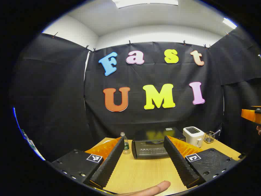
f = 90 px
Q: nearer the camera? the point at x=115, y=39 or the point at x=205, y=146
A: The point at x=205, y=146
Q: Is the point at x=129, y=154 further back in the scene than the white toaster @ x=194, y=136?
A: Yes
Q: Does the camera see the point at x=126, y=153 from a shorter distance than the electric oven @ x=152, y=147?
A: No
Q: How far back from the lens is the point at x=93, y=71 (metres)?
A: 1.022 m
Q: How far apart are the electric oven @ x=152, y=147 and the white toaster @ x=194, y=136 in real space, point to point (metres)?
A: 0.298 m
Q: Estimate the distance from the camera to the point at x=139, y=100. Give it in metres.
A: 0.934 m
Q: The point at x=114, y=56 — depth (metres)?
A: 1.022 m
